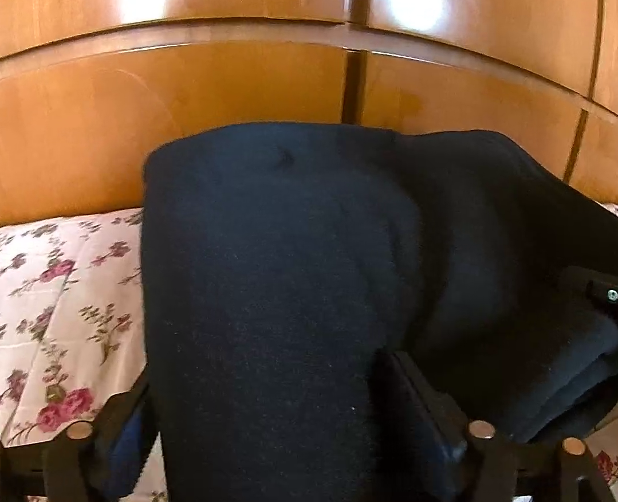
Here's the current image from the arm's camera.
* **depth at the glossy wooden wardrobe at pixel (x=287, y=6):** 261mm
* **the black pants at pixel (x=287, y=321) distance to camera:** 111mm
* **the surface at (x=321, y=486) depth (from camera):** 80mm
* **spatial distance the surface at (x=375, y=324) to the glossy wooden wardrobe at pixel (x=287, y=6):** 282mm
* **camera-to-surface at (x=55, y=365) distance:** 144mm
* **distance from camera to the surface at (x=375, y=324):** 124mm
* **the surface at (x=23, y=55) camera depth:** 204mm
